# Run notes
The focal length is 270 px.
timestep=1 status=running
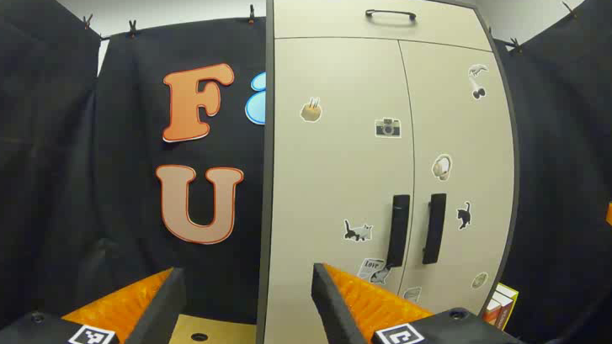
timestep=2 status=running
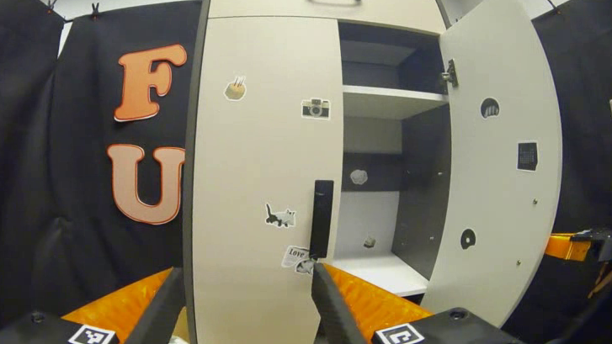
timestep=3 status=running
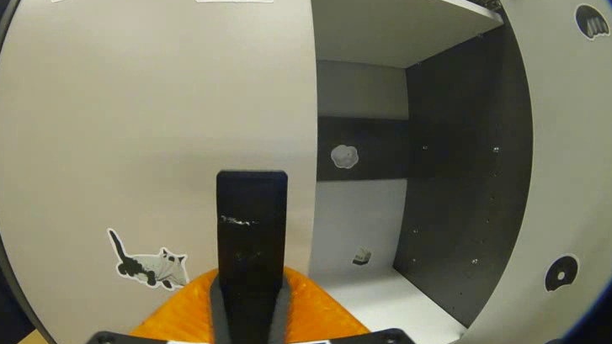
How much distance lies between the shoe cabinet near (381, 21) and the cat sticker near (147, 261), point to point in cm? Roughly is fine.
approx. 35 cm

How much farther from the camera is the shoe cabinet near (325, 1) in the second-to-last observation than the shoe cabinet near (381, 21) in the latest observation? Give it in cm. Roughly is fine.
18 cm

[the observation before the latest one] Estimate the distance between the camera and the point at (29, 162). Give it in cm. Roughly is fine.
approx. 56 cm

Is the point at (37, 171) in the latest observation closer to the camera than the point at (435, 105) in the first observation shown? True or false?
true

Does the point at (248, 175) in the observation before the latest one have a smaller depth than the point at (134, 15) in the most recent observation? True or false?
false

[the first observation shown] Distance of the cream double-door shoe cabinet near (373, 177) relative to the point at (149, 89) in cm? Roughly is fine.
approx. 94 cm

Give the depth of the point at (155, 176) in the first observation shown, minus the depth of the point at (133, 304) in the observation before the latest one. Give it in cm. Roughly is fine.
81 cm

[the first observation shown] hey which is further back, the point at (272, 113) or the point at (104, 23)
the point at (104, 23)

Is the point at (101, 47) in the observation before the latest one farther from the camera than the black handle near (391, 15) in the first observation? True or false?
true

